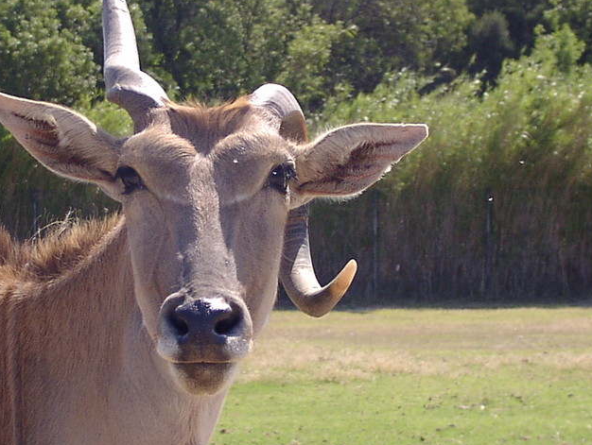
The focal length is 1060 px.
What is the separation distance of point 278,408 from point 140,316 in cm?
691

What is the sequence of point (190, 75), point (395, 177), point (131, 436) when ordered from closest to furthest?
point (131, 436)
point (395, 177)
point (190, 75)

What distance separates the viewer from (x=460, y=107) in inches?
883

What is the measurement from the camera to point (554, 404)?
10.7 m

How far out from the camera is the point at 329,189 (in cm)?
421

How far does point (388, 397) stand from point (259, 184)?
766 cm

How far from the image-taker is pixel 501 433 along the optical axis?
938 cm

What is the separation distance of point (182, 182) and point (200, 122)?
0.35 metres

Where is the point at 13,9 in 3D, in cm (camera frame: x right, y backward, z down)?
(-671, -2480, -506)

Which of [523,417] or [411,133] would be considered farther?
[523,417]

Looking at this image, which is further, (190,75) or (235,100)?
(190,75)

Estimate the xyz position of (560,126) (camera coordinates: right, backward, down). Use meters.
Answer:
(5.49, -22.27, -2.01)

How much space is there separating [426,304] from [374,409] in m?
11.0

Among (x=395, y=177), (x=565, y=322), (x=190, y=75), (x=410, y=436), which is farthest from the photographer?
(x=190, y=75)

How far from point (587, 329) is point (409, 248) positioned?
232 inches

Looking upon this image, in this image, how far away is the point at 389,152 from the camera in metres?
4.22

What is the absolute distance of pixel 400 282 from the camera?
73.0 feet

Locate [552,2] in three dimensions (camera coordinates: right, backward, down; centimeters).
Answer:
(957, -3994, -823)

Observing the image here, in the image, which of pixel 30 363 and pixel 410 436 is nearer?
pixel 30 363

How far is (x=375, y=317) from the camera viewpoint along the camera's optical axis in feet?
61.7

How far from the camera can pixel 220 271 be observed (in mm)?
3468

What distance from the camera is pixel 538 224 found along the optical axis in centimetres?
2242

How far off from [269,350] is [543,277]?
33.9 feet
